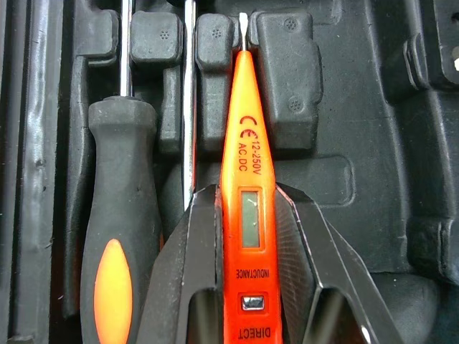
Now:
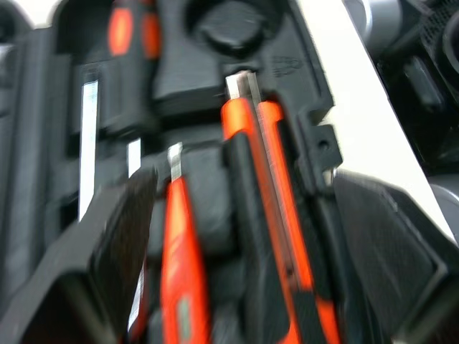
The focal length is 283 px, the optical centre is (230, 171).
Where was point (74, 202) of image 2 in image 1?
[109, 64]
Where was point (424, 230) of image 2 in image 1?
on the gripper
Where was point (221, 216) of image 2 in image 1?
[303, 102]
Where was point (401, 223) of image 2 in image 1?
on the gripper
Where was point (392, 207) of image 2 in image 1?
on the gripper
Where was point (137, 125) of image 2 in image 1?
out of view
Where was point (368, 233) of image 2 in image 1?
on the gripper
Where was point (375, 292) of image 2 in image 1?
on the gripper
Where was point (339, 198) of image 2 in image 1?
on the gripper
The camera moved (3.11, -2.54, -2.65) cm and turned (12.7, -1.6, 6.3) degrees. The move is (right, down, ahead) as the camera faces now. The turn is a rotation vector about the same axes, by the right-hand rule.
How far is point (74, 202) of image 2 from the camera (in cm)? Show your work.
Same point in image 1: (109, 64)
Lens distortion: small
Without the rotation = (109, 64) rotated by (-12.7, 1.6, -6.3) degrees = (117, 144)
Parallax in y = 144 − 202 = -58 px
Pixels from centre = 144 − 171 = -27 px
Depth = (focal length × move down − pixels from centre × move ahead) / parallax = (283 × (-2.54) − (-27) × (-2.65)) / (-58) = (-718.82 − 71.55) / (-58) = -790.37 / (-58) = 13.6 cm
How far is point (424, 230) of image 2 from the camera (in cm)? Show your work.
Same point in image 1: it moves with the camera, so can't triangulate
Depth by eye ≈ 6.1 cm
